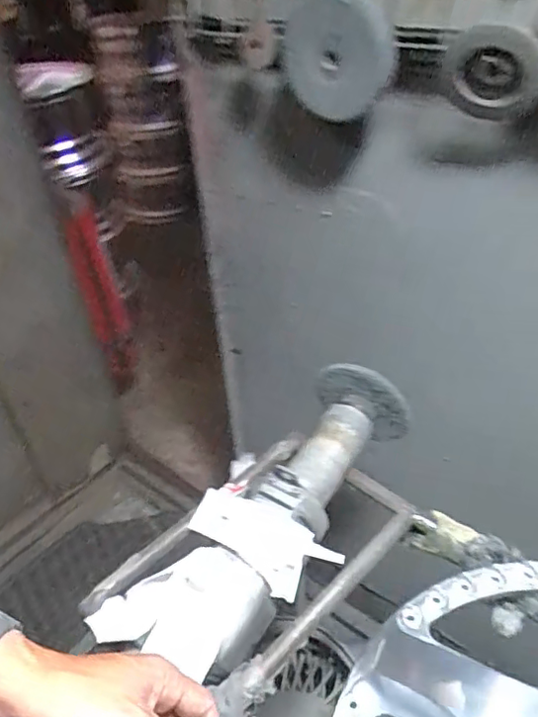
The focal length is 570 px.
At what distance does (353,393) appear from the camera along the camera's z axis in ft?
2.284

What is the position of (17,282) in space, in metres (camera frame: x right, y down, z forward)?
(-0.511, -0.154, 1.152)

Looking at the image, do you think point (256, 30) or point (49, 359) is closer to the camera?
point (256, 30)

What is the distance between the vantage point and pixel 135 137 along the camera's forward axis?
8.202 ft

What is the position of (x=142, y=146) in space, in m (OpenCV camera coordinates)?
(-0.561, -0.939, 2.562)

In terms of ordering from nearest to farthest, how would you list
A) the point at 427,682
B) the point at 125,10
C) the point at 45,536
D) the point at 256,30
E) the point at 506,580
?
the point at 427,682 < the point at 506,580 < the point at 256,30 < the point at 45,536 < the point at 125,10

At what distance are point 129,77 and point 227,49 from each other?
183.6 cm

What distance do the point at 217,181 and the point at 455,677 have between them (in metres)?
0.681

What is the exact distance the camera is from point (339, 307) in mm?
827

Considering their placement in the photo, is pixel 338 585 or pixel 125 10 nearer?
pixel 338 585

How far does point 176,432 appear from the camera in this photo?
1.663 metres

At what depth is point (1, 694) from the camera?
31.3 cm

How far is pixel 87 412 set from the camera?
1374 millimetres

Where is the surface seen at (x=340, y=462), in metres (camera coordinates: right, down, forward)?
(0.078, 0.113, 0.618)

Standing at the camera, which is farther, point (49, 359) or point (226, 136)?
point (49, 359)

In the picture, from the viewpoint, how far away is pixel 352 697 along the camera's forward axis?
453mm

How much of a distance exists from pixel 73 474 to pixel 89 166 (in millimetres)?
844

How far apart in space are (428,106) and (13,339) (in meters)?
0.940

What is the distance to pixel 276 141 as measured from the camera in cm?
73.7

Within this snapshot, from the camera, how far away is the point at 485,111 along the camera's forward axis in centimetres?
56.1

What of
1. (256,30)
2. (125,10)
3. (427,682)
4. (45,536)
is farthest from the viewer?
(125,10)

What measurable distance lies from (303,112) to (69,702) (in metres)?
0.610

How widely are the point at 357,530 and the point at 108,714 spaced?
0.627 metres
